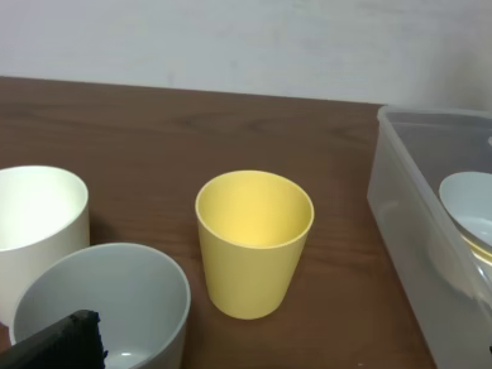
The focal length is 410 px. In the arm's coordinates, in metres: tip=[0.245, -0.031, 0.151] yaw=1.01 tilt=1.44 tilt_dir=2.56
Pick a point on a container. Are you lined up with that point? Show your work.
Container: at (401, 196)
Where the gripper would land if it went straight down: below the image
Offset right in the image ≈ 0.103 m
Offset up in the image ≈ 0.201 m
Image right, in the arm's axes = (cos(yaw), sin(yaw)) = (cos(1.01), sin(1.01)) = (0.532, 0.847)
Image up, in the arm's axes = (-sin(yaw), cos(yaw)) = (-0.847, 0.532)
Move = offset right * image right + offset up * image up = 0.103 * (0.532, 0.847) + 0.201 * (-0.847, 0.532) = (-0.115, 0.194) m
New position = tip + move = (0.245, -0.031) + (-0.115, 0.194) = (0.130, 0.163) m
Length of the move = sqrt((-0.115)^2 + 0.194^2) = 0.226 m
Lined up (within 0.02 m)? 0.226 >= 0.02, so no
